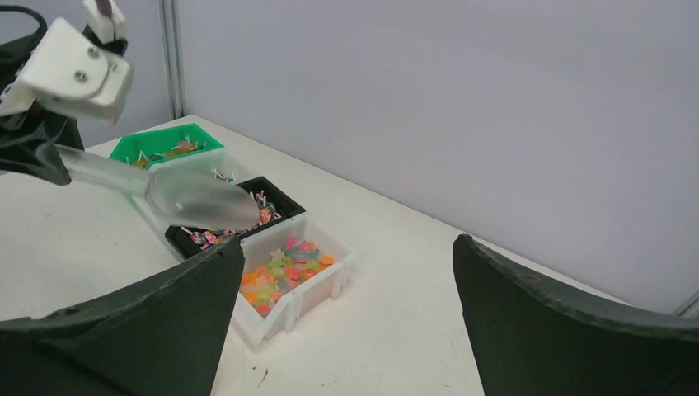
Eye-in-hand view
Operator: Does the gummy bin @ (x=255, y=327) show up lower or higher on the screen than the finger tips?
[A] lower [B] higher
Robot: A
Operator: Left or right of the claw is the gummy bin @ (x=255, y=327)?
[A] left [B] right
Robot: A
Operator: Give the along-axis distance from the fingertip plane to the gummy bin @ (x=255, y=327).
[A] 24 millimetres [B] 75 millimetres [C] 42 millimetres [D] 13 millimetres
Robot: B
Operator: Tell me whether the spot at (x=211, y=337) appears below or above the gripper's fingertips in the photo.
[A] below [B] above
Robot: A
